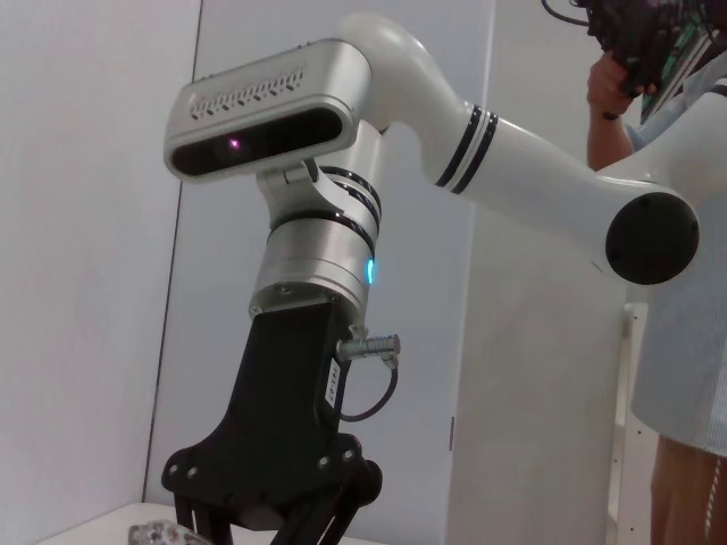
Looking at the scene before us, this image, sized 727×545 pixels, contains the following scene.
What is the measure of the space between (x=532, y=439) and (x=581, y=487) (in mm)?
175

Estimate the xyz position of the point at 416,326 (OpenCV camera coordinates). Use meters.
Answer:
(0.079, 0.066, 0.904)

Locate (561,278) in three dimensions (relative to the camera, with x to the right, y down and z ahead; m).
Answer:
(0.562, 0.008, 1.897)

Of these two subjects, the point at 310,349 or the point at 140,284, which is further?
the point at 140,284

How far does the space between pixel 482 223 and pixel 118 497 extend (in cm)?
129.3

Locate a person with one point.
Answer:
(695, 363)

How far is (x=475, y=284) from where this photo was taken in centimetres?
188.7

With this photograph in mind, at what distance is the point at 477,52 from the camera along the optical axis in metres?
0.924

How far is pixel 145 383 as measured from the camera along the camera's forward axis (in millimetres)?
898

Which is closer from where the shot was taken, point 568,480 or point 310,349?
point 310,349

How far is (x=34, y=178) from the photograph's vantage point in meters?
0.662

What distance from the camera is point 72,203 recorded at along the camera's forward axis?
0.721 metres

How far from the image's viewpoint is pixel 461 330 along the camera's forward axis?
2.980 feet

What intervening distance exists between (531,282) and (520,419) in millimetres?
373

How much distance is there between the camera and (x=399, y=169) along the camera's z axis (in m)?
0.920

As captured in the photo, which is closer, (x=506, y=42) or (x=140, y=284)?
(x=140, y=284)

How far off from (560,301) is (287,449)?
1.688m

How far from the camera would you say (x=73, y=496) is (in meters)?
0.770
